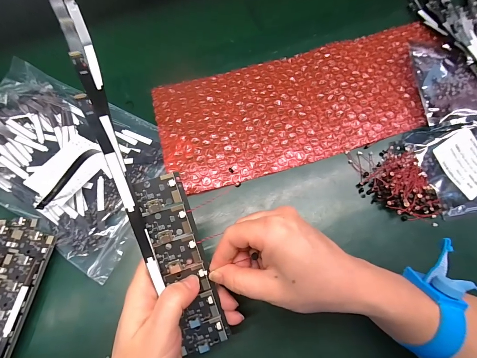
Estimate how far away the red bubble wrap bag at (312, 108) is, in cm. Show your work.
Edge pixels: (154, 112), (439, 40)
Physical size: about 33.7 cm
Size in the image = sqrt((439 - 154)^2 + (112 - 40)^2) = 294 px
Focal length: about 250 px
Depth = focal length * physical size / size in the image = 250 * 33.7 / 294 = 28.7 cm
